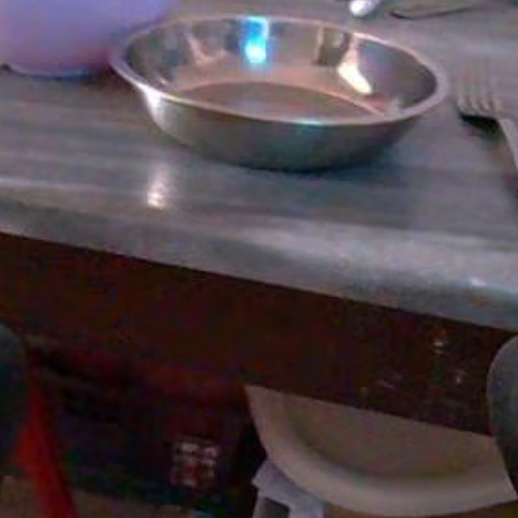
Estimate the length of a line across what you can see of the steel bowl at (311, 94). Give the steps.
Actual size ≈ 12.4 cm
Opposite edges: (132, 85), (445, 101)
Size in the image = √((445 - 132)² + (101 - 85)²) = 313 px
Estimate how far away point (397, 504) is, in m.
0.691
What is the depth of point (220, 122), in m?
0.272
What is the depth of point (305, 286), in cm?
25.7
